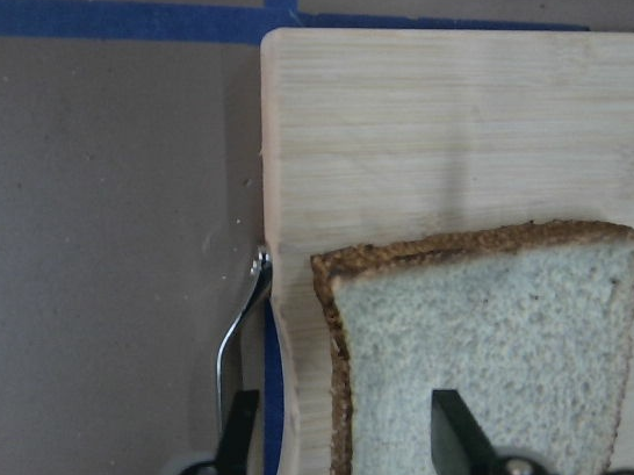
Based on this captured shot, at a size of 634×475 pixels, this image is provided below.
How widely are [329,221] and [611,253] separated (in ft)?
0.297

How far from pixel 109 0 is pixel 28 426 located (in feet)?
0.428

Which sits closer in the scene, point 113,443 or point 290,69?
point 290,69

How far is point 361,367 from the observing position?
159 mm

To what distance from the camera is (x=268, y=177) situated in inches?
6.18

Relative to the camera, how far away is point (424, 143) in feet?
0.529

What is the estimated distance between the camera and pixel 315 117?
5.98 inches

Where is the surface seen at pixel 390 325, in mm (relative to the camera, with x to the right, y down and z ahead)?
(21, 26, 158)

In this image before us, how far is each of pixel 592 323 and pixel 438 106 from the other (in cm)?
8.8

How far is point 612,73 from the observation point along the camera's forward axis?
0.171 meters

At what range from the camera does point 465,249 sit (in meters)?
0.161

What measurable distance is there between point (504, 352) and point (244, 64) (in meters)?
0.119

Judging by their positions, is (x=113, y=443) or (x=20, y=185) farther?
(x=113, y=443)

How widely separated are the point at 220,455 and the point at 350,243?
0.071 metres

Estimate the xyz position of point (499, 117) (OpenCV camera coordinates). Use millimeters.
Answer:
(56, -36, 165)

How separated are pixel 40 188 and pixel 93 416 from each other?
0.245 feet

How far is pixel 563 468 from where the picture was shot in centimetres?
19.3

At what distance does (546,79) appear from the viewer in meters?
0.166

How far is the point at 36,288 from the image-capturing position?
0.518ft

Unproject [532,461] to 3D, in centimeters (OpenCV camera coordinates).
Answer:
(4.4, 4.6, 11.3)

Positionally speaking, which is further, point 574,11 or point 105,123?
point 574,11
